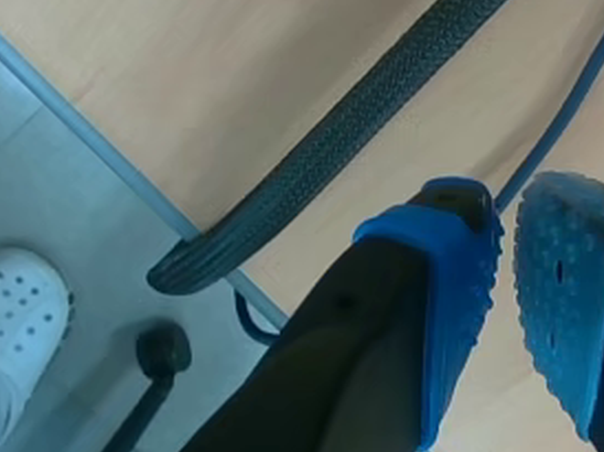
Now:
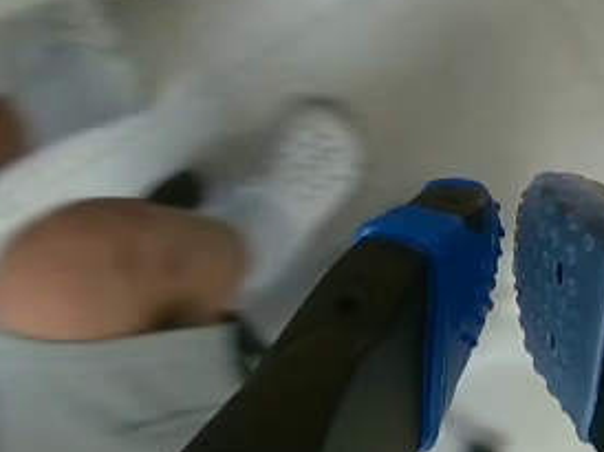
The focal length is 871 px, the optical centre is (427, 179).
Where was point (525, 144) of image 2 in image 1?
hidden
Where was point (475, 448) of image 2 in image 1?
out of view
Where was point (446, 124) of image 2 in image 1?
[151, 232]
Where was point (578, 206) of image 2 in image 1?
on the gripper
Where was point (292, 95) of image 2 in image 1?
out of view
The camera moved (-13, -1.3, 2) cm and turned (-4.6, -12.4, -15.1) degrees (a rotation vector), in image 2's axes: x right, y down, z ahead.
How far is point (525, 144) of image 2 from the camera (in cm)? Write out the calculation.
Match in image 1: hidden, so can't triangulate
Depth ≈ 114.7 cm
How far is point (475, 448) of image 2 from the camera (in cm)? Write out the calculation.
Match in image 1: out of view, so can't triangulate
Depth ≈ 135.9 cm
